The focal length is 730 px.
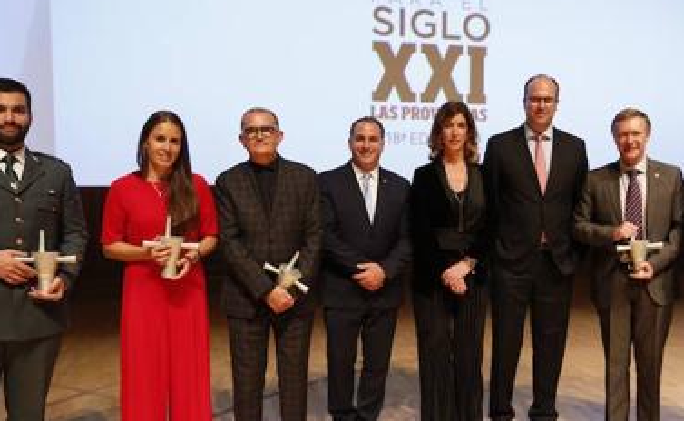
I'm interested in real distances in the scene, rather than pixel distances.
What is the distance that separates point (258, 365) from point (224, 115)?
2.14 metres

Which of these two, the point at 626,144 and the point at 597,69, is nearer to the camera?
the point at 626,144

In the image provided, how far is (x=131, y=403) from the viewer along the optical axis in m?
2.75

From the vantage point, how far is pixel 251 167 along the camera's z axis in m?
2.93

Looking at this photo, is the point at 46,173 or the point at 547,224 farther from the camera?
the point at 547,224

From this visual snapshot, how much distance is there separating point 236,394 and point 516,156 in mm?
1528

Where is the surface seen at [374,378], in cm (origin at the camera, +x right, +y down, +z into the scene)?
(15, 75, 330)

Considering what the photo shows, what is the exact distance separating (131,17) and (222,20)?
523 millimetres

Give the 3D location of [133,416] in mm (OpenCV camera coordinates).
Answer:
(-749, 746, 2760)

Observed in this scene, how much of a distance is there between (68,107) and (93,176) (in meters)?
0.43

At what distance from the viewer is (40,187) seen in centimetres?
253

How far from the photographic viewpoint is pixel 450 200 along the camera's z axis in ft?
10.0

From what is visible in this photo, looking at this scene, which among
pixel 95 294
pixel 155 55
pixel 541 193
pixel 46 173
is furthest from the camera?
pixel 95 294

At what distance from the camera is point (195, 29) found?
460cm

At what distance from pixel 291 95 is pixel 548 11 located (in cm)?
193

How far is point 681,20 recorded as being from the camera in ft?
17.3

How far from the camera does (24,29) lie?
4.45m

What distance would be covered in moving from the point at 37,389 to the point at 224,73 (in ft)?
8.29

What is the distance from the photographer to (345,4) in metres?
4.76

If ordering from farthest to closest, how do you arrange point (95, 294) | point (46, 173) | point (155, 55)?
point (95, 294)
point (155, 55)
point (46, 173)

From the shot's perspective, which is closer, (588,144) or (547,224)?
(547,224)

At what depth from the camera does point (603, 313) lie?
10.3 ft

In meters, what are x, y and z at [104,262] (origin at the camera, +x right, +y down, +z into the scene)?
(-2.38, 0.52, 7.71)
